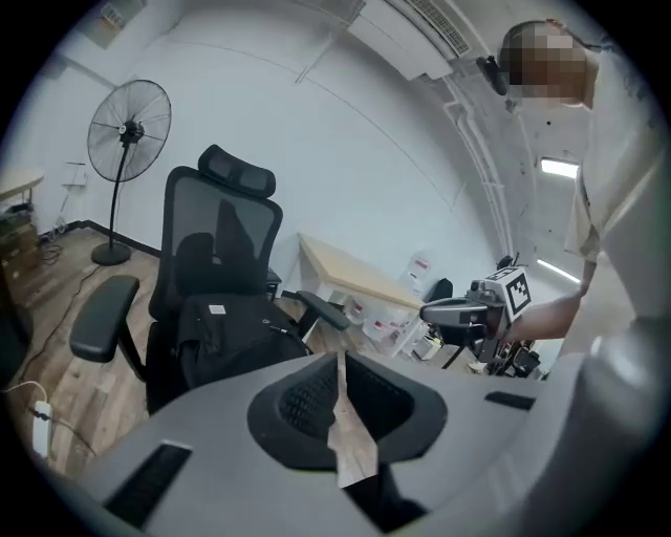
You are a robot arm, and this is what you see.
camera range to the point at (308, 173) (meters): 1.3
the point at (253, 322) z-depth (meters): 0.4
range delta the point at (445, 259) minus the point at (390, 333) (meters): 0.6
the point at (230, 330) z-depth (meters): 0.4
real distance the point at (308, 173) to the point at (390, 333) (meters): 2.1
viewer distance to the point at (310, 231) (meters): 1.5
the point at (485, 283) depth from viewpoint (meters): 0.2
